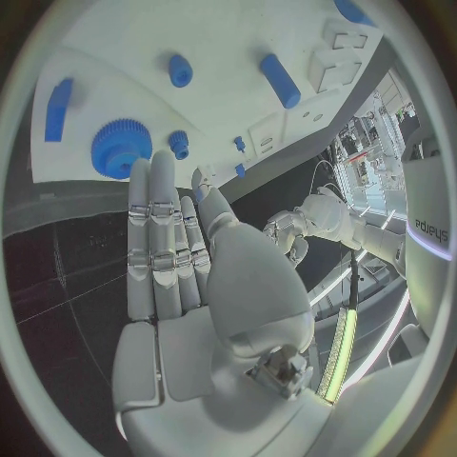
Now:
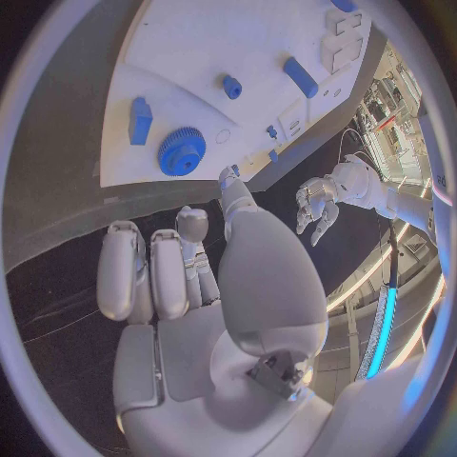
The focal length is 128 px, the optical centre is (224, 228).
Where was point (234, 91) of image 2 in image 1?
[181, 76]
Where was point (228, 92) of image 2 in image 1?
[171, 76]
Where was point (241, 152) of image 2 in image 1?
[201, 161]
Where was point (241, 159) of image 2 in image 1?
[202, 168]
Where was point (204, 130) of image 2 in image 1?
[151, 127]
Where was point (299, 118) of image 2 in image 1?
[272, 135]
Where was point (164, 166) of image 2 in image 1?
[97, 164]
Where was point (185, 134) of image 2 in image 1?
[122, 129]
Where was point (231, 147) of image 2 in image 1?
[189, 152]
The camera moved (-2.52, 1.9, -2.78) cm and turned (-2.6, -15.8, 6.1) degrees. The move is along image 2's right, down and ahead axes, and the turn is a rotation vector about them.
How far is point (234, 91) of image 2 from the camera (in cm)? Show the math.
Same point in image 1: (181, 76)
Lens distortion: too large to triangulate
Estimated depth ~ 8.2 cm
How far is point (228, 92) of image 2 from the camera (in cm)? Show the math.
Same point in image 1: (171, 76)
Lens distortion: too large to triangulate
Estimated depth ~ 8.0 cm
